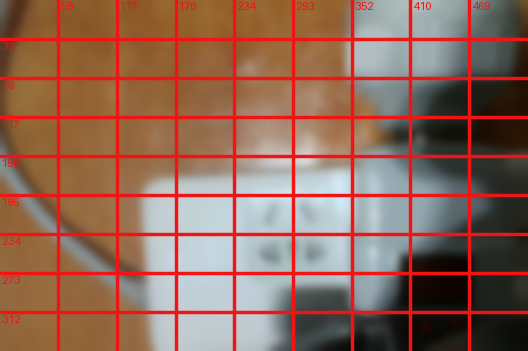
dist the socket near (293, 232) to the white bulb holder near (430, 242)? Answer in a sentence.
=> They're about 3 inches apart.
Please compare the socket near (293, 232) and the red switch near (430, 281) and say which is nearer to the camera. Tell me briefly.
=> Looks like the red switch.
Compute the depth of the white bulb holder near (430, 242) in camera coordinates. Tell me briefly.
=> 6 inches or so.
